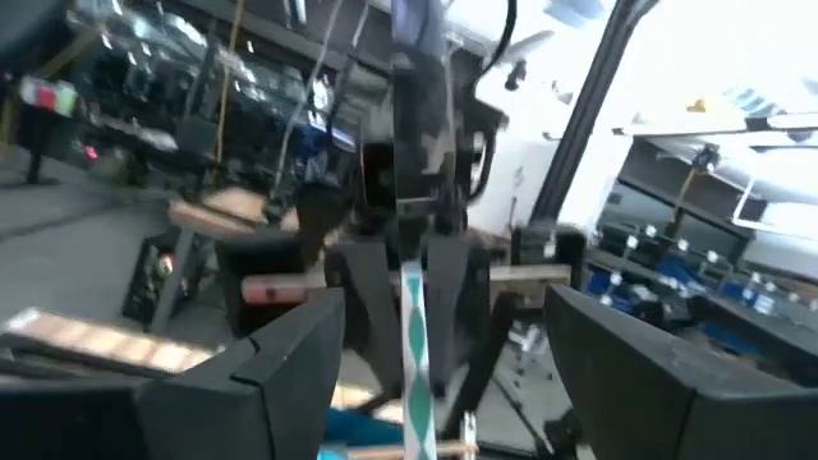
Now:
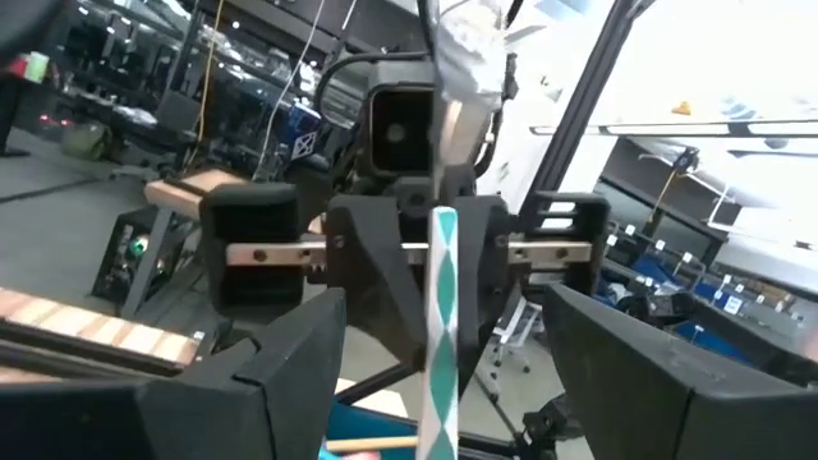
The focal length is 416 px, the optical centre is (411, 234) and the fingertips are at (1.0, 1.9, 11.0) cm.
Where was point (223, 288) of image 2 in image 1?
[240, 316]
